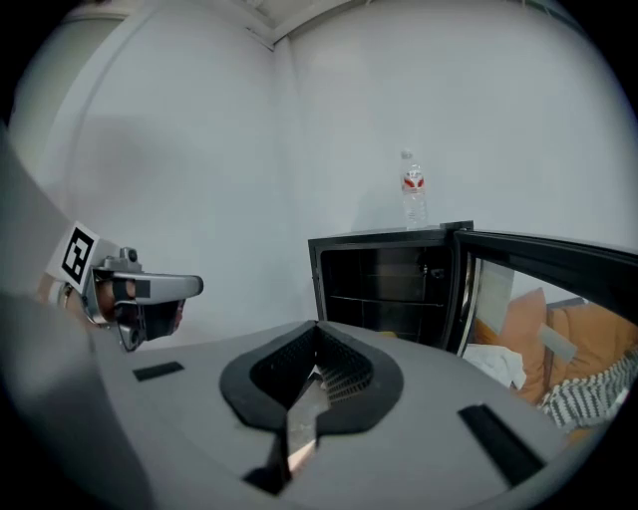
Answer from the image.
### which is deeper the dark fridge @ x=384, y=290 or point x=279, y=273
point x=279, y=273

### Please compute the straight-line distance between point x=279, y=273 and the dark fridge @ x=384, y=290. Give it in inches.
19.9 in

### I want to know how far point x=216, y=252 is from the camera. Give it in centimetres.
49.0 cm

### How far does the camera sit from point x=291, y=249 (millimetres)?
816 mm

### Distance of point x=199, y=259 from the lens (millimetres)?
438 mm

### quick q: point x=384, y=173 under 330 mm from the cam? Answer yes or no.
no

